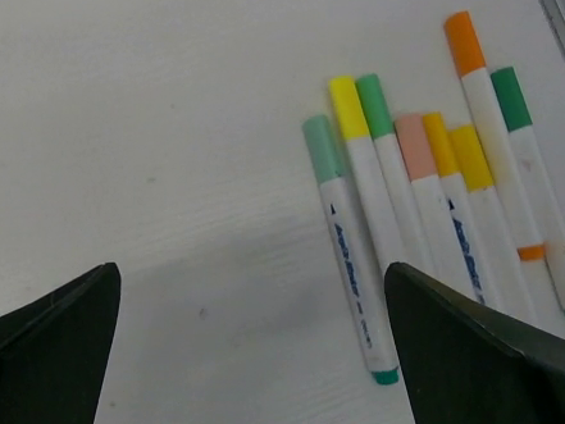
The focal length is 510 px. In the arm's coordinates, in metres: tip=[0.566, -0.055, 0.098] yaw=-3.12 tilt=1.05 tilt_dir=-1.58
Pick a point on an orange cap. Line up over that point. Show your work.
Orange cap: at (460, 32)
Going straight down, the gripper lands at: (245, 264)
Gap right in the picture ≈ 0.105 m
Gap up in the picture ≈ 0.112 m
Picture right, in the arm's axes = (cos(yaw), sin(yaw)) = (cos(-3.12), sin(-3.12)) = (-1.000, -0.022)
Picture up, in the arm's axes = (-sin(yaw), cos(yaw)) = (0.022, -1.000)
Move = gap right × picture right + gap up × picture up = 0.105 × (-1.000, -0.022) + 0.112 × (0.022, -1.000) = (-0.103, -0.114) m
Goal = tip + move = (0.566, -0.055) + (-0.103, -0.114) = (0.463, -0.169) m
Distance to move = √((-0.103)² + (-0.114)²) = 0.154 m
Lined up to begin with (within 0.02 m)? 0.154 ≥ 0.02, so no
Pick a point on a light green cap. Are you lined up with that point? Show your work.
Light green cap: at (318, 131)
Going straight down, the gripper lands at: (245, 264)
Gap right in the picture ≈ 0.034 m
Gap up in the picture ≈ 0.061 m
Picture right, in the arm's axes = (cos(yaw), sin(yaw)) = (cos(-3.12), sin(-3.12)) = (-1.000, -0.022)
Picture up, in the arm's axes = (-sin(yaw), cos(yaw)) = (0.022, -1.000)
Move = gap right × picture right + gap up × picture up = 0.034 × (-1.000, -0.022) + 0.061 × (0.022, -1.000) = (-0.033, -0.062) m
Goal = tip + move = (0.566, -0.055) + (-0.033, -0.062) = (0.533, -0.117) m
Distance to move = √((-0.033)² + (-0.062)²) = 0.070 m
Lined up (within 0.02 m)? 0.070 ≥ 0.02, so no
